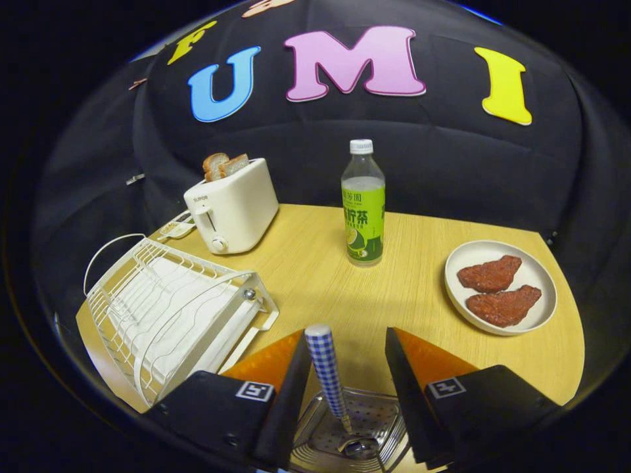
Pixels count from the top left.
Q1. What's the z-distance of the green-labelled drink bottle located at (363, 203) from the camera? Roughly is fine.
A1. About 257 millimetres.

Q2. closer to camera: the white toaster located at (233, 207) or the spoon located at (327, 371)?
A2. The spoon.

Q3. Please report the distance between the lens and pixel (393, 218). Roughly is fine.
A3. About 434 millimetres.

